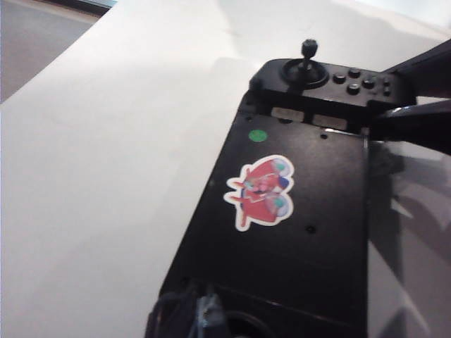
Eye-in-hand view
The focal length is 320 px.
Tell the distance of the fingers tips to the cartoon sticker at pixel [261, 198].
7.0 cm
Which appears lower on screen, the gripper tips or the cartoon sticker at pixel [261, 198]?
the gripper tips
